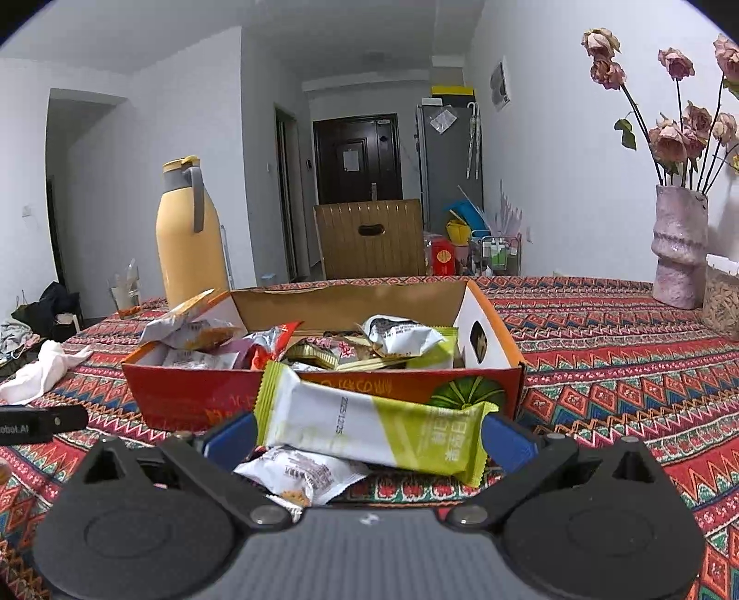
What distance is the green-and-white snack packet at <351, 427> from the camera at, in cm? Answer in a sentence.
The estimated depth of the green-and-white snack packet at <351, 427> from the camera is 20.3 cm.
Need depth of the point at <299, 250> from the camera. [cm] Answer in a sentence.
The point at <299, 250> sits 399.4 cm from the camera.
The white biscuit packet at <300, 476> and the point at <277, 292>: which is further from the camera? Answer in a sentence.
Of the two, the white biscuit packet at <300, 476> and the point at <277, 292>, the farther is the point at <277, 292>.
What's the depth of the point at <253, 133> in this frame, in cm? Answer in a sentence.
From where the picture was taken, the point at <253, 133> is about 254.0 cm away.
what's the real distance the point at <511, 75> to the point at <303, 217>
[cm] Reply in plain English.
Straight-line distance, the point at <511, 75> to the point at <303, 217>: 301.2 cm.
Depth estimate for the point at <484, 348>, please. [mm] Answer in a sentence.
From the viewpoint of this photo, the point at <484, 348> is 294 mm away.
